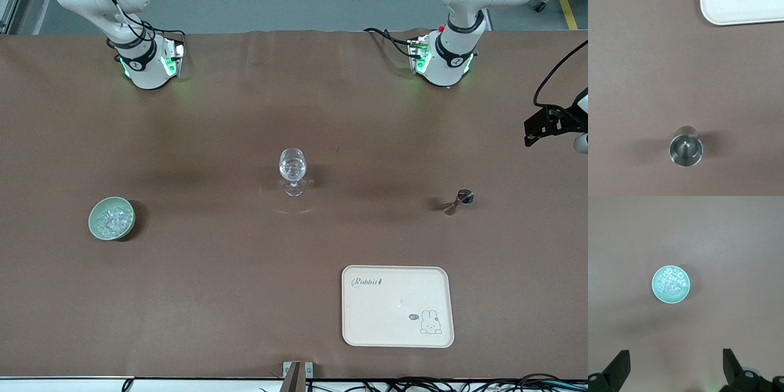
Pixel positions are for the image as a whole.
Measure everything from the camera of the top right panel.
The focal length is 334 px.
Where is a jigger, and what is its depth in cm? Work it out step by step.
Location: (685, 147)
Edge pixels: (672, 139), (702, 154)
Span in the image = sqrt((702 - 672)**2 + (154 - 139)**2) = 34 px
Physical span ~ 4.8 cm
Depth = focal length * physical span / span in the image = 334 * 4.8 / 34 = 47.2 cm
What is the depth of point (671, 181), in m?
0.599
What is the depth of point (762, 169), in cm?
58.7
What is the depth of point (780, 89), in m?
0.563
